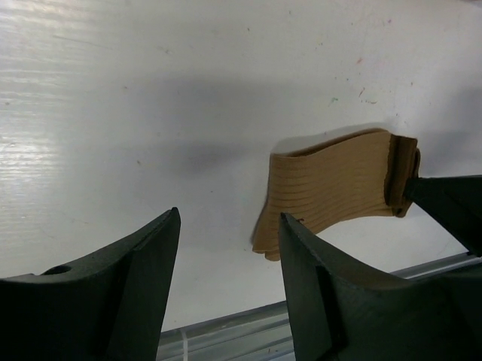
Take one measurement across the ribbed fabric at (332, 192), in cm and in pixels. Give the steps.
Physical size ~ 14.8 cm
Edges: (263, 210), (415, 171)
Size in the image = sqrt((415 - 263)**2 + (210 - 171)**2) = 157 px
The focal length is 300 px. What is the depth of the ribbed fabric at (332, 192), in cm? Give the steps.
Depth = focal length * physical size / size in the image = 300 * 14.8 / 157 = 28.3 cm
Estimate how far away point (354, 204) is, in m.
0.30
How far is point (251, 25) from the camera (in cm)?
20.5
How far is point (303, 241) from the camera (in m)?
0.10
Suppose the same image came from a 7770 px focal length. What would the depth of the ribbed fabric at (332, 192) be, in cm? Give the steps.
Depth = focal length * physical size / size in the image = 7770 * 14.8 / 157 = 732.5 cm
